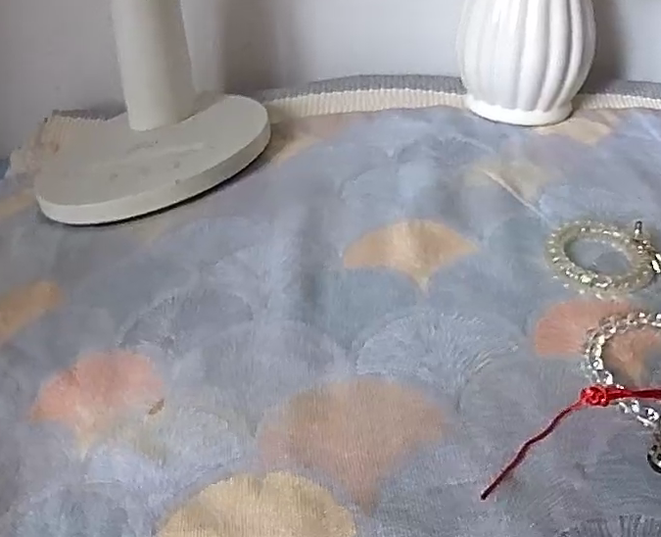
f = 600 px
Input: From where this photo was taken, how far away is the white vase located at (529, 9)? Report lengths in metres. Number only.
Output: 0.336
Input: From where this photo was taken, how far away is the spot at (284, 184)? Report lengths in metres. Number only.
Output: 0.336
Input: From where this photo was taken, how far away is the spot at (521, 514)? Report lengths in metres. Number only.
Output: 0.151
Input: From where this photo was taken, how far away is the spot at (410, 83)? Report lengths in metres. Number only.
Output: 0.442
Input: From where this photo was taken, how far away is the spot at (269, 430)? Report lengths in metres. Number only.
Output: 0.190
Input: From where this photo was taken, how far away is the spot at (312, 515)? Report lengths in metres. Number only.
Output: 0.161
